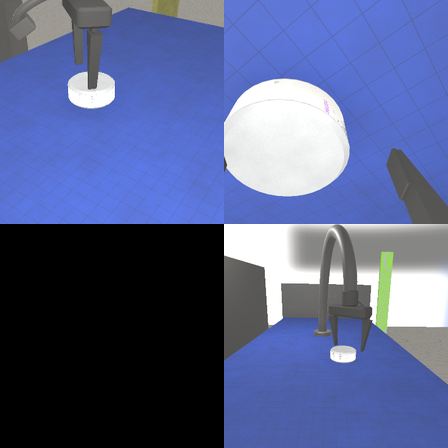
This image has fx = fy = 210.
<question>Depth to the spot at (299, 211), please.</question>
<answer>0.225 metres</answer>
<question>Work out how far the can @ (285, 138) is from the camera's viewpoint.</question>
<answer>0.119 metres</answer>
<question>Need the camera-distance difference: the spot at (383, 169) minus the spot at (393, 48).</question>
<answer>0.063 metres</answer>
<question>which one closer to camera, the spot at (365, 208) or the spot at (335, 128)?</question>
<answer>the spot at (335, 128)</answer>
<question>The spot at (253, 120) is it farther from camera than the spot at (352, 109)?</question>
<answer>no</answer>
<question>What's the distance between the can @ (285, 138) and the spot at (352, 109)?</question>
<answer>0.058 metres</answer>
